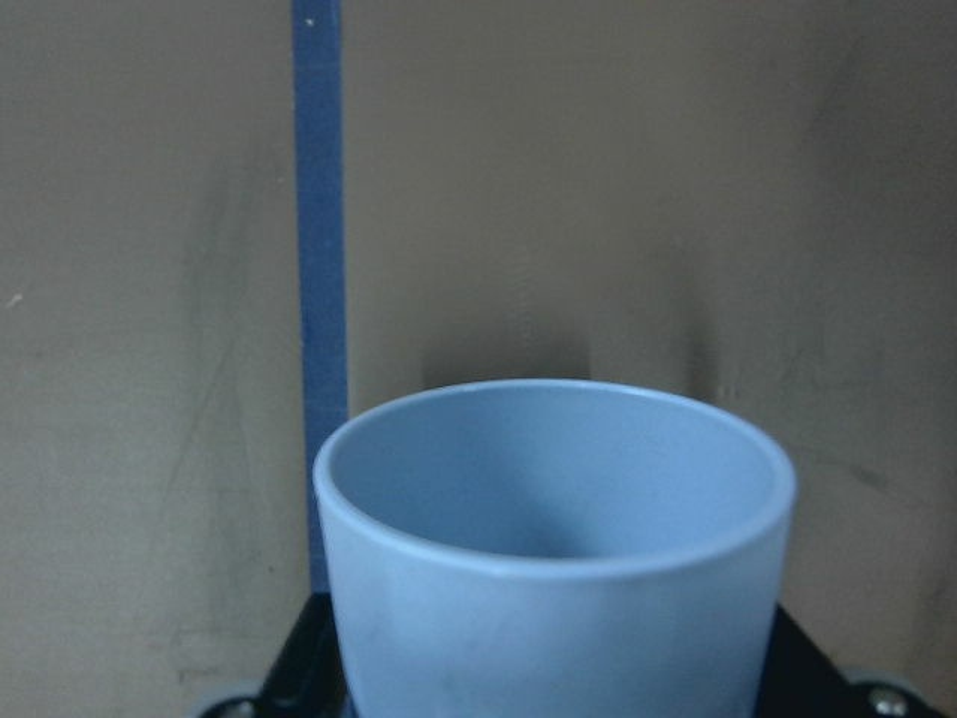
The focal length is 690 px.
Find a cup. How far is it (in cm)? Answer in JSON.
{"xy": [554, 546], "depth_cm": 16.2}
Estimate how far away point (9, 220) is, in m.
0.150
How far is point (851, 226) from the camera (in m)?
0.161
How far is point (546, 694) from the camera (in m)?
0.092
